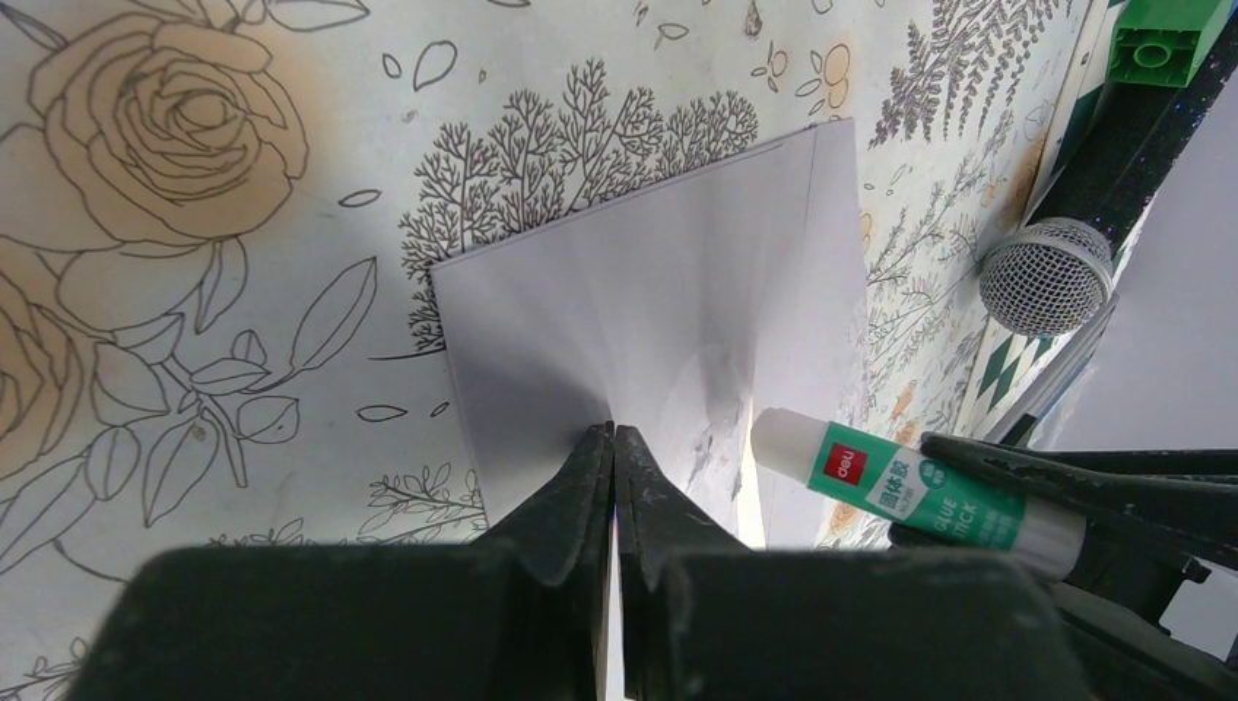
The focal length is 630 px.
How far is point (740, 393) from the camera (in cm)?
18.9
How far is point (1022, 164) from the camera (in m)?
0.28
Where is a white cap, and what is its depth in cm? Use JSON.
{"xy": [789, 434], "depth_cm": 16.5}
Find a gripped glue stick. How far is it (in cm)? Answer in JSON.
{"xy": [853, 466], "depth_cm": 15.7}
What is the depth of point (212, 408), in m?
0.09
